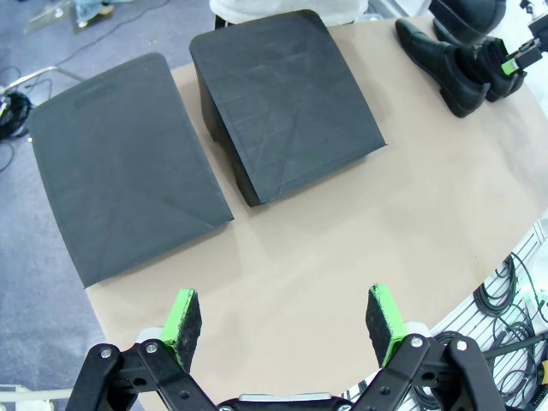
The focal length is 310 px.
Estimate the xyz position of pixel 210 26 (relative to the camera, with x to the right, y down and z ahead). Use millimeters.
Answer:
(-379, -1080, 1608)

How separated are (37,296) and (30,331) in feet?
0.610

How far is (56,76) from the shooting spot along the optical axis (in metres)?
1.401

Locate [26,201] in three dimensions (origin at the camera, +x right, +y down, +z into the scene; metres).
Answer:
(-1.259, -0.027, 1.223)

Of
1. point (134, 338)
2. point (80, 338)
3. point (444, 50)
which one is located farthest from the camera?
point (80, 338)

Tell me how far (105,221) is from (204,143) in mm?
196

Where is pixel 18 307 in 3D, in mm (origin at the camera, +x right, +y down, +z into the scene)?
(-1241, 491, 1073)

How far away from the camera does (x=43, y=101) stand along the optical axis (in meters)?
1.353

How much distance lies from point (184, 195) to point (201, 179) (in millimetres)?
29

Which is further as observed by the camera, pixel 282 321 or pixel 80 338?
pixel 80 338

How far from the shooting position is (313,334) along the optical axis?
16.18 inches

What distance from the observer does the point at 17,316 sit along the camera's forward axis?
41.72 inches

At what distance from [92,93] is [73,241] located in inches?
7.53

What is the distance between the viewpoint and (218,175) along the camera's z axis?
1.490 ft

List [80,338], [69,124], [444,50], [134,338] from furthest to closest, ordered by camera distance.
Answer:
[80,338] → [444,50] → [134,338] → [69,124]

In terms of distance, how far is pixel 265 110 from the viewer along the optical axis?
397 millimetres

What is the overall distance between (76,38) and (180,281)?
1962 millimetres

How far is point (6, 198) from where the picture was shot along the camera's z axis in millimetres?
1204

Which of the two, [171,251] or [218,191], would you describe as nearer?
[218,191]

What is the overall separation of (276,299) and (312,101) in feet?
0.922

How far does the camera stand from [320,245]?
0.448 meters

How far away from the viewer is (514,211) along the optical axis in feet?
1.716

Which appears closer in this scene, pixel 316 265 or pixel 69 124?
pixel 69 124
